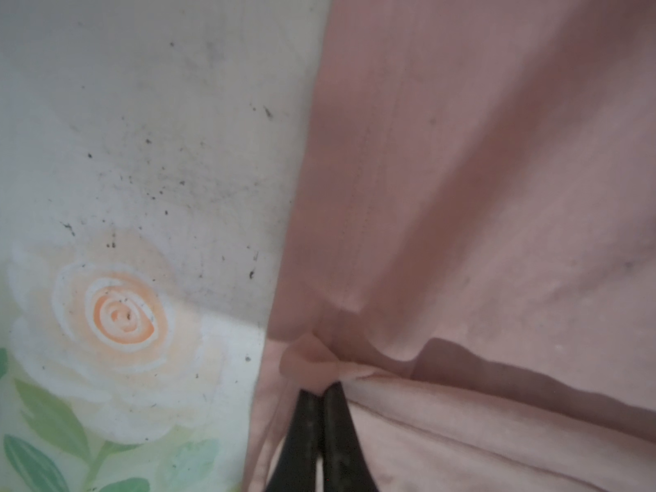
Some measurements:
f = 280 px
(1) depth check: point 386,160 vs point 127,323, which is farther
Solution: point 127,323
(2) depth check: point 406,366 vs point 490,201, which is farther
Solution: point 406,366
(3) depth check: point 271,278 vs point 498,31, which is farther
Solution: point 271,278
(4) Checking: how far is point 499,304 from my camera right now? Round it.
Solution: 9cm
